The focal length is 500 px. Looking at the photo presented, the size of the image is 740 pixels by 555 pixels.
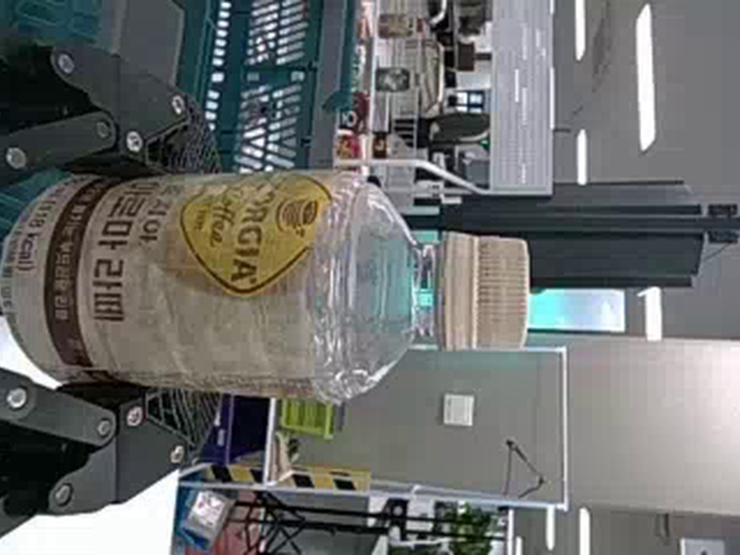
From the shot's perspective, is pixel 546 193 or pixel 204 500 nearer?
pixel 546 193

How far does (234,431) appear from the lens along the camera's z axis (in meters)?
1.862

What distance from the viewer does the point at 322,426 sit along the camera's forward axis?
1.924 meters

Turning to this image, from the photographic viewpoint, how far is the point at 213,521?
221.9 cm

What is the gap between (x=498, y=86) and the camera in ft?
5.174

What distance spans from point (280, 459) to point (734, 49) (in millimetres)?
3506

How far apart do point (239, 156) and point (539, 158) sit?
3.901 ft

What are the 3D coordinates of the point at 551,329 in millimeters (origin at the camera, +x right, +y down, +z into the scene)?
(797, 228, 2150)

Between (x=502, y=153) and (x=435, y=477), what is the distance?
133.7cm

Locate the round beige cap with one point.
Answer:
(486,292)

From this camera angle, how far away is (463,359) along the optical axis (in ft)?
7.032

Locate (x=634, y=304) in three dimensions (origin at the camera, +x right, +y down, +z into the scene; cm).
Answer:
(183.4, 18.4, 334.4)

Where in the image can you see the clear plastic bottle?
(202, 283)

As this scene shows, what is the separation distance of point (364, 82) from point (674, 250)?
1.105 m

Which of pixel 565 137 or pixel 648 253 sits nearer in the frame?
pixel 648 253

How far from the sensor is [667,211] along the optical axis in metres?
1.411

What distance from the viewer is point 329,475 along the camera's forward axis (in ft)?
6.937

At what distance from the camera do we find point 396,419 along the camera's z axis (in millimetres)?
2152

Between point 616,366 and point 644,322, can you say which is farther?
point 644,322
